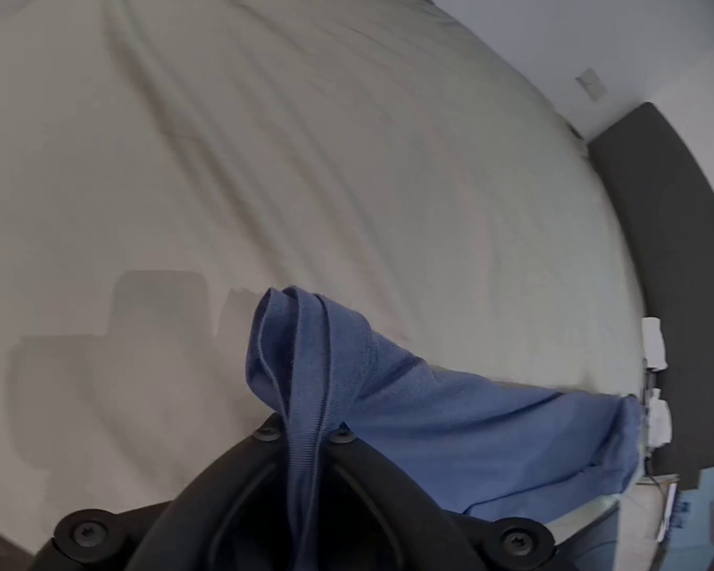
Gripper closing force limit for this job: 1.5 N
Is the gap between the camera and the shirt near column 431, row 425 smaller than 400 millimetres? True or false? Answer: True
Distance of point column 381, row 150 from the lens? Answer: 243 millimetres
Where along the depth axis is point column 543, row 417, counting from the camera? Answer: 249 millimetres
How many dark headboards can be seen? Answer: Just one
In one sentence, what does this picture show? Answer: A black robotic gripper holds a piece of blue fabric over a bed covered with a pale, wrinkled sheet, with a dark headboard at the right.
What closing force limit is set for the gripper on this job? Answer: The gripper's closing force limit is 1.5 N.
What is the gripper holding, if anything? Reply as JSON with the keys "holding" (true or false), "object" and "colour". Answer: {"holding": true, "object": "piece of fabric", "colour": "blue"}
